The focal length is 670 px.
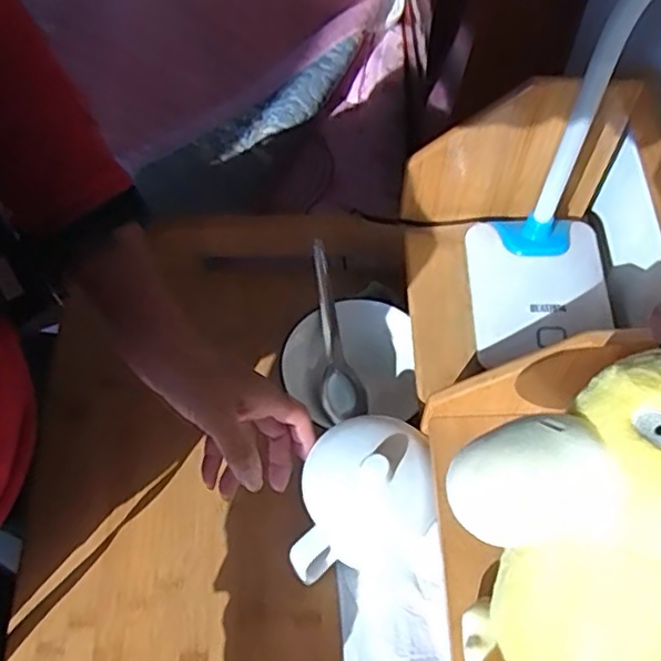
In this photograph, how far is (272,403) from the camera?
1.440 feet

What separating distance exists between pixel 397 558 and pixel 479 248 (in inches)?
10.34

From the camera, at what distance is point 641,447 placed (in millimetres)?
267

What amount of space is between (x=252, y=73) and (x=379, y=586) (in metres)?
0.846

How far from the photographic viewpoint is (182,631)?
0.500 meters

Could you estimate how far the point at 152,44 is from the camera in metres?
1.157

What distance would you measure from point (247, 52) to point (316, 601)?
89.1 cm

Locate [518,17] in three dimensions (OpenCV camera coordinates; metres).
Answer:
(0.248, -0.405, 0.928)

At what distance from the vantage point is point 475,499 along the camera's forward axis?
0.288m

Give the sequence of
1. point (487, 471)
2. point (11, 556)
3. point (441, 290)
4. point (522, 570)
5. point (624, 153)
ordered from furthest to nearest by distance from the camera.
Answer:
point (11, 556), point (624, 153), point (441, 290), point (522, 570), point (487, 471)

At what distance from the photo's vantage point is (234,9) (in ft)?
3.761

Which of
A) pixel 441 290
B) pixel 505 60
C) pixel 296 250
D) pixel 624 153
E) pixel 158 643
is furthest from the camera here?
pixel 505 60

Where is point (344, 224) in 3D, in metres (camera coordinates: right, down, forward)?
(0.014, -0.094, 0.625)

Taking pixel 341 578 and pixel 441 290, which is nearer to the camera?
pixel 341 578

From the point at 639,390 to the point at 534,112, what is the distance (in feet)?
0.980

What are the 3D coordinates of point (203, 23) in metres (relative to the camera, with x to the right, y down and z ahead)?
(-0.200, -0.483, 1.151)

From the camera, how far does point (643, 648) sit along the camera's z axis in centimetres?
26.3

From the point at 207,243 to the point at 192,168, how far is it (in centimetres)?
39.7

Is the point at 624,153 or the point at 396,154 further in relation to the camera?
the point at 396,154

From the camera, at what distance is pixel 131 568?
0.528 metres

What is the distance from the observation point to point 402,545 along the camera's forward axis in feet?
1.689

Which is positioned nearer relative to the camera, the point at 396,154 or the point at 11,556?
the point at 11,556

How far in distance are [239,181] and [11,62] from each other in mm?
600
